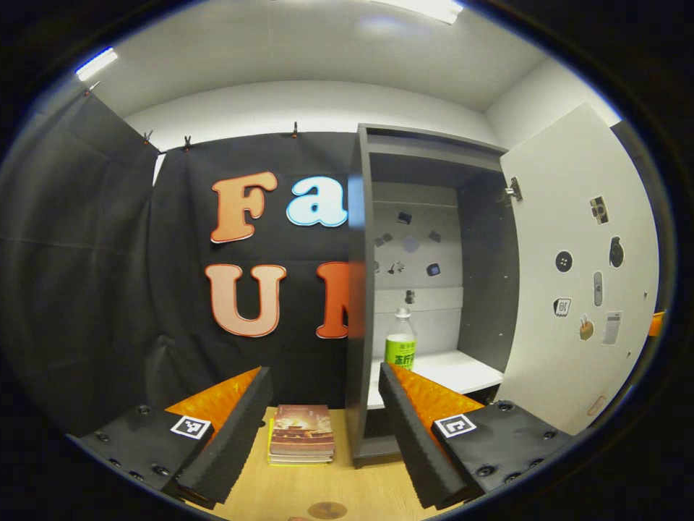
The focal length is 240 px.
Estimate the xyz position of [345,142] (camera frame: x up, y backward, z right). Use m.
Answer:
(0.602, -0.914, 0.009)

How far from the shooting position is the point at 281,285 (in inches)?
31.06

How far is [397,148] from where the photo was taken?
43.5 cm

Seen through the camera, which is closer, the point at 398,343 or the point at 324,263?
the point at 398,343

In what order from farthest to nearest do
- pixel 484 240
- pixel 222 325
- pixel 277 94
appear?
pixel 277 94 → pixel 222 325 → pixel 484 240

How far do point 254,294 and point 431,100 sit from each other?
185.1 centimetres

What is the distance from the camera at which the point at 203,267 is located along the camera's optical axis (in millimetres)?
775

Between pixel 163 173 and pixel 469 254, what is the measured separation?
50.49 inches

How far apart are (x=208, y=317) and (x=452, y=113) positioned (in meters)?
2.062

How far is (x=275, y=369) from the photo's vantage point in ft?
2.490

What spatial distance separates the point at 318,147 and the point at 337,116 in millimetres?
471

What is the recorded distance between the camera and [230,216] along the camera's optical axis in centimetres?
79.8

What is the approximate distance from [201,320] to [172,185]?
681 mm

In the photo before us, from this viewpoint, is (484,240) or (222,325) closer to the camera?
(484,240)

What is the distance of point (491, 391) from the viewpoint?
16.88 inches

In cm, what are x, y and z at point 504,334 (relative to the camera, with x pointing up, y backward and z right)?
(-20.5, -45.3, 40.0)

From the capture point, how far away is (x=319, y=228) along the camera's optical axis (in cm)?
82.9

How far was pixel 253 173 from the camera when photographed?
32.95 inches

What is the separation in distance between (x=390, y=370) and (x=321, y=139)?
40.98 inches

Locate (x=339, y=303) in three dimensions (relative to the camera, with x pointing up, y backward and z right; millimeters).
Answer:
(-167, -778, -24)

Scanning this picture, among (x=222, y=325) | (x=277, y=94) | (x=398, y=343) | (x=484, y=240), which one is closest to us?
(x=398, y=343)

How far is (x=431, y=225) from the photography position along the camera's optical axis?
2.301ft

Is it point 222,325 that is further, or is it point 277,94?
point 277,94
